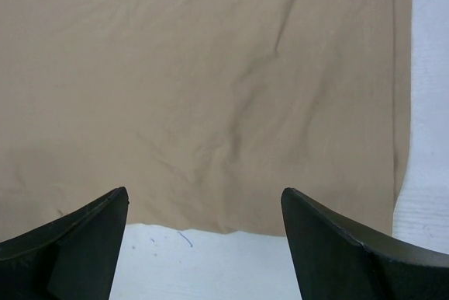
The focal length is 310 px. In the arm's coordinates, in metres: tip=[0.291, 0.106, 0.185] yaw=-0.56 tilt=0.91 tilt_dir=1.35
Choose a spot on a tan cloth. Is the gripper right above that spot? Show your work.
Tan cloth: pixel (185, 82)
Spot straight below the gripper: (272, 169)
Gap right in the image ≈ -0.094 m
Gap up in the image ≈ 0.091 m
Image right, in the arm's axes = (cos(yaw), sin(yaw)) = (cos(-0.56), sin(-0.56)) = (0.847, -0.531)
Image up, in the arm's axes = (-sin(yaw), cos(yaw)) = (0.531, 0.847)
Move = gap right × image right + gap up × image up = -0.094 × (0.847, -0.531) + 0.091 × (0.531, 0.847) = (-0.031, 0.127) m
Target = tip + move = (0.291, 0.106) + (-0.031, 0.127) = (0.260, 0.233) m
Distance to move = √((-0.031)² + 0.127²) = 0.131 m
Lined up (within 0.02 m)? 0.131 ≥ 0.02, so no
